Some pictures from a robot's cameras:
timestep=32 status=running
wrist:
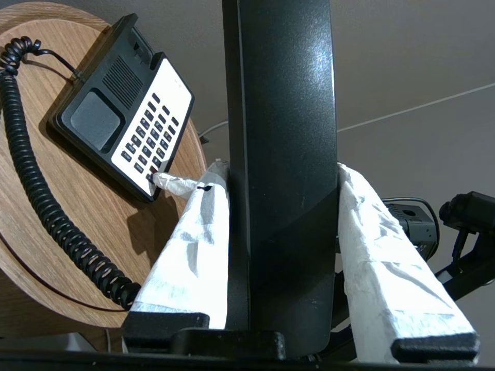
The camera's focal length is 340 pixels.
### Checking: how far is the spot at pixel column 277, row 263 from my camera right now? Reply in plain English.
The spot at pixel column 277, row 263 lies at roughly 0.100m from the camera.

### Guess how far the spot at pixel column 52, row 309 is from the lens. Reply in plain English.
The spot at pixel column 52, row 309 lies at roughly 0.322m from the camera.

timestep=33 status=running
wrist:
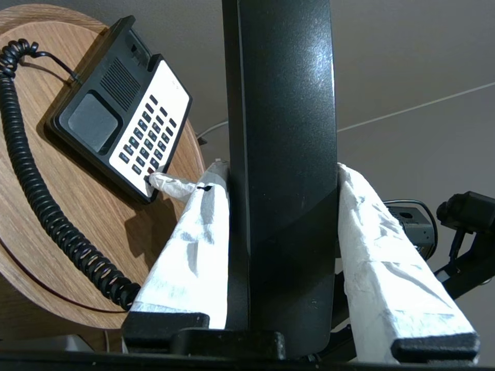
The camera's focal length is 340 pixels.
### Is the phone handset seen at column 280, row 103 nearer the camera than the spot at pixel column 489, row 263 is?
yes

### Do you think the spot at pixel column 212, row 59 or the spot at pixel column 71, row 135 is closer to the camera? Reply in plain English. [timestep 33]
When the spot at pixel column 212, row 59 and the spot at pixel column 71, row 135 are compared by distance to the camera, the closer is the spot at pixel column 71, row 135.

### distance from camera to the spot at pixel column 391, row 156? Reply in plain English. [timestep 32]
From the look of it, the spot at pixel column 391, row 156 is 1.046m from the camera.

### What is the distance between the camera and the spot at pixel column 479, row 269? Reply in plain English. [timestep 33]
The distance from the camera to the spot at pixel column 479, row 269 is 0.285m.

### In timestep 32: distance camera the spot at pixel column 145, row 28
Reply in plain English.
The distance from the camera to the spot at pixel column 145, row 28 is 0.592m.

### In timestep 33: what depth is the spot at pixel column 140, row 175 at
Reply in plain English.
The spot at pixel column 140, row 175 is at a depth of 0.423m.

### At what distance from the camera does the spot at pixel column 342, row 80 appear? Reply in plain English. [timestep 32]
The distance between the camera and the spot at pixel column 342, row 80 comes out to 0.875m.

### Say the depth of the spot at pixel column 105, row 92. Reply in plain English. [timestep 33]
From the look of it, the spot at pixel column 105, row 92 is 0.400m from the camera.

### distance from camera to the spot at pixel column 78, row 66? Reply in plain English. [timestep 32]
The spot at pixel column 78, row 66 is at a depth of 0.428m.

